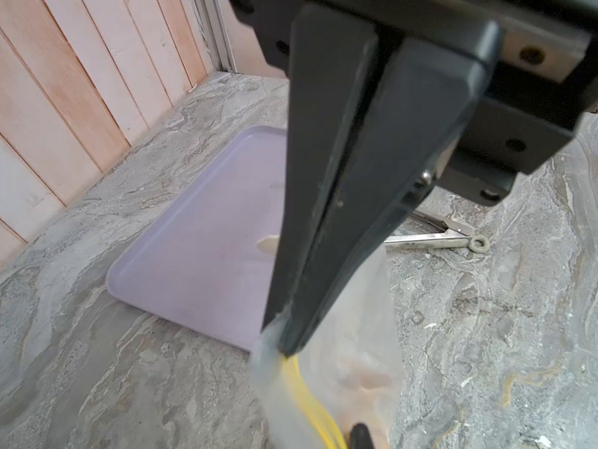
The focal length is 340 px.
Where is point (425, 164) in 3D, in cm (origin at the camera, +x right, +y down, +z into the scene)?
(2.7, -1.2, 7.0)

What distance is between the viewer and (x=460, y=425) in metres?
0.239

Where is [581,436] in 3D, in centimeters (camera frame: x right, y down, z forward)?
(21.4, 15.0, 21.8)

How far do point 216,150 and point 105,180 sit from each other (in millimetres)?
149

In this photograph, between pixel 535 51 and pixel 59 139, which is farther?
pixel 59 139

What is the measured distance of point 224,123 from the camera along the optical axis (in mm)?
580

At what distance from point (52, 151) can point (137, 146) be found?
10.7 centimetres

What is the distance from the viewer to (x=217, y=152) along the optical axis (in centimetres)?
52.8

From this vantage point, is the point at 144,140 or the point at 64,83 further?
the point at 144,140

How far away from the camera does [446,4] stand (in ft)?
0.228

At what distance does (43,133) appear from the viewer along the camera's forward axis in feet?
1.530

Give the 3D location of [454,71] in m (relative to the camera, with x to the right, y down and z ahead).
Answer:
(0.032, -0.029, 0.067)

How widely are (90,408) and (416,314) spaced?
0.287m

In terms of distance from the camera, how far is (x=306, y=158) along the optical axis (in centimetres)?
7.8

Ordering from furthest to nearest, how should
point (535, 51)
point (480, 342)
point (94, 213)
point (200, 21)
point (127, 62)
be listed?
point (200, 21)
point (127, 62)
point (94, 213)
point (480, 342)
point (535, 51)

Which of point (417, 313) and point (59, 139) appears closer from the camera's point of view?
point (417, 313)

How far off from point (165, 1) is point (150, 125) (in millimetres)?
192

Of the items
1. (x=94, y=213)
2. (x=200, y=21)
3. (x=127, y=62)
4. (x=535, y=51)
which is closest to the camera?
(x=535, y=51)

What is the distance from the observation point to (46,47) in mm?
462

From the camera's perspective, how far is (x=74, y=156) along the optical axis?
503 millimetres

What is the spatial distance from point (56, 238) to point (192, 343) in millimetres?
237

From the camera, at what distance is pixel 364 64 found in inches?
2.87

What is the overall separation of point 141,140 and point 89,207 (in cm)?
13.9
